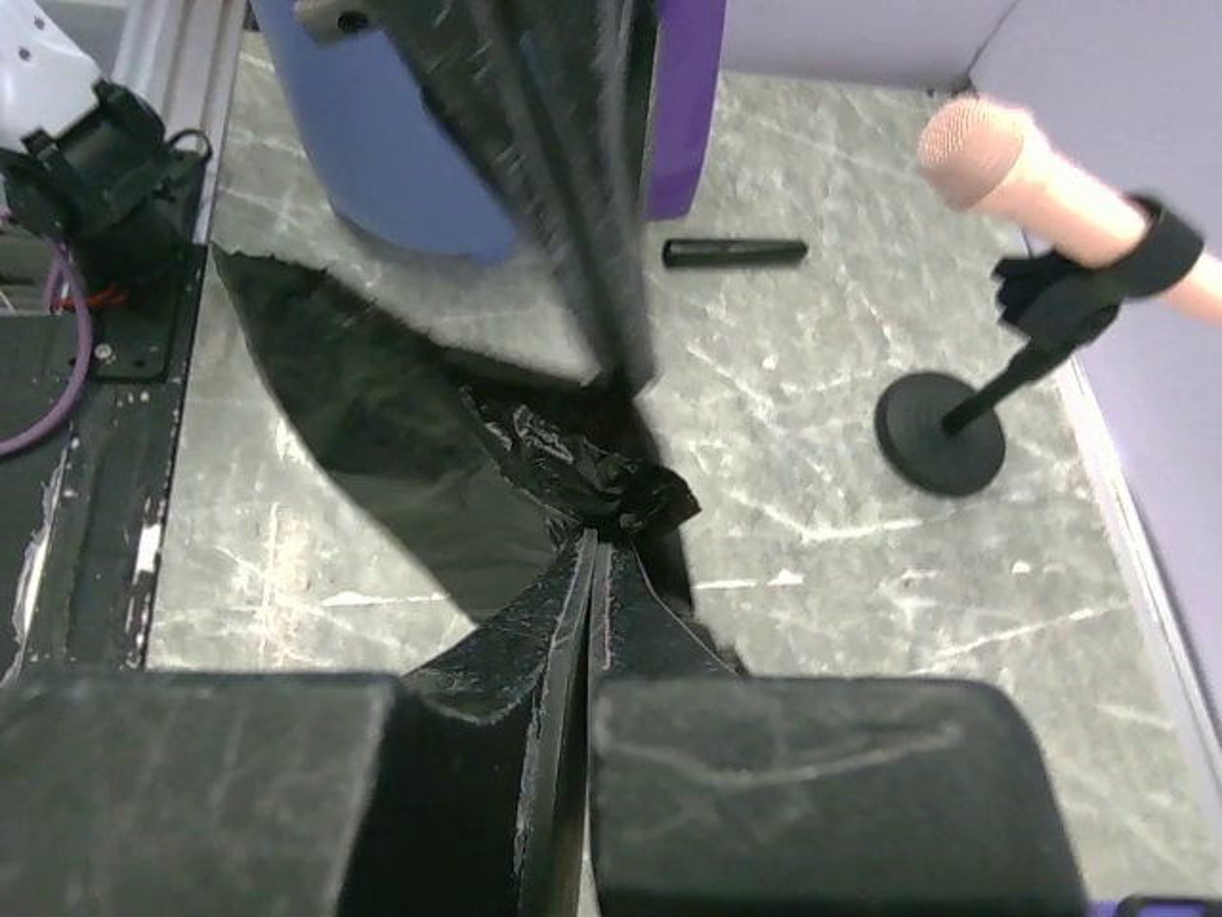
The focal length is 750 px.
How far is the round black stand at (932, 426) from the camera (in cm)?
58.9
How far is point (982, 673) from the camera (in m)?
0.544
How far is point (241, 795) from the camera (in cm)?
3.1
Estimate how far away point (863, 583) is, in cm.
55.3
